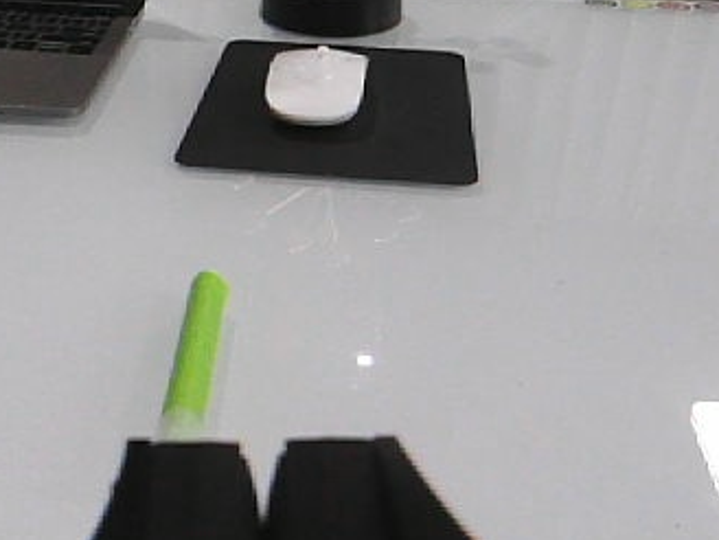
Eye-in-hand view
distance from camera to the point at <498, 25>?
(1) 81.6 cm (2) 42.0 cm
(1) 81.6 cm
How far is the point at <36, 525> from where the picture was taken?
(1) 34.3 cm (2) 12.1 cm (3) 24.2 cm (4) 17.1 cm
(1) 34.3 cm
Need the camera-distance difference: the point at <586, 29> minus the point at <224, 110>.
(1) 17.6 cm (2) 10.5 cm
(1) 17.6 cm
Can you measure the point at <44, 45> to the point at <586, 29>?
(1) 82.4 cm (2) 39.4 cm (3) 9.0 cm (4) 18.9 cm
(2) 39.4 cm
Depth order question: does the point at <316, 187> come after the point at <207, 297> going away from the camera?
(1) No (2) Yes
(2) Yes
